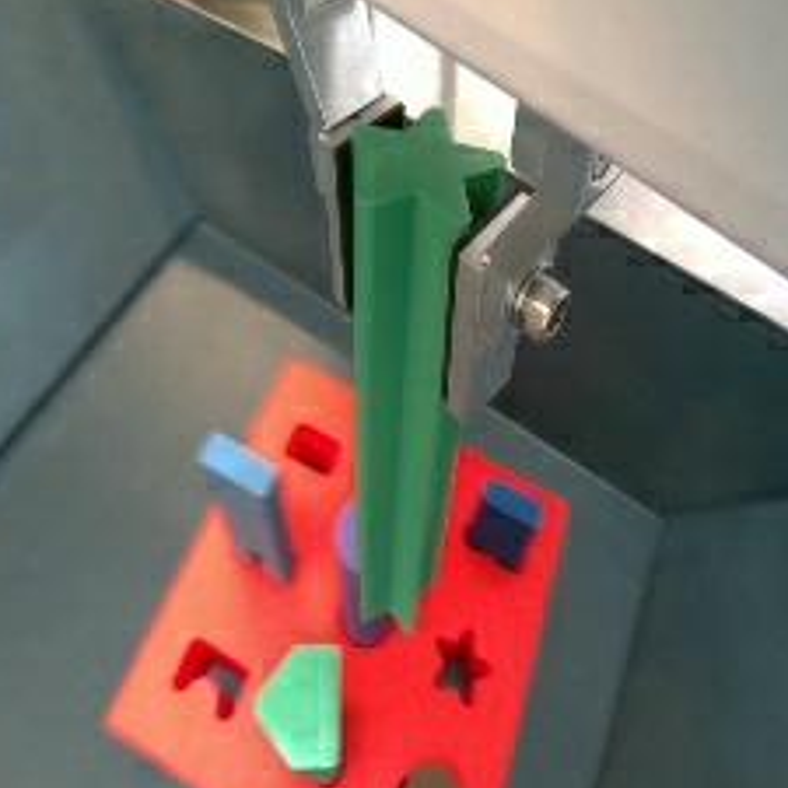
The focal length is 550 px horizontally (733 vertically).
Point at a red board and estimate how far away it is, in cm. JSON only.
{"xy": [397, 719], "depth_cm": 33.6}
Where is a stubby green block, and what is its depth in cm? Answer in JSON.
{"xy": [299, 705], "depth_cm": 24.1}
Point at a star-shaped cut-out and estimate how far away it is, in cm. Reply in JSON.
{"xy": [460, 667], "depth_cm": 36.8}
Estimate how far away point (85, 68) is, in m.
0.49
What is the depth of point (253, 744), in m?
0.33
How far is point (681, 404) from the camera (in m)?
0.40
